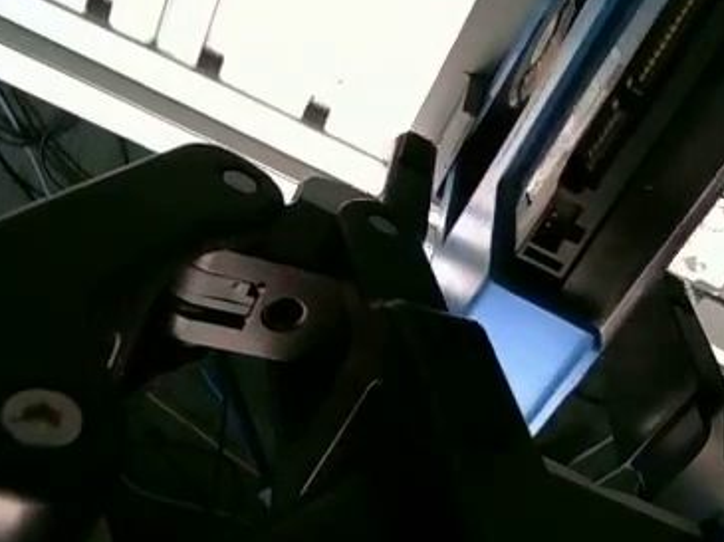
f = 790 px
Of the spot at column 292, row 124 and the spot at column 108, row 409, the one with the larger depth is the spot at column 292, row 124.
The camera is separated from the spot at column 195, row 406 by one hundred forty-seven centimetres.
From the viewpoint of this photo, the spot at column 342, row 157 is twenty-nine centimetres away.
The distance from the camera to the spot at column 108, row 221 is nine centimetres.
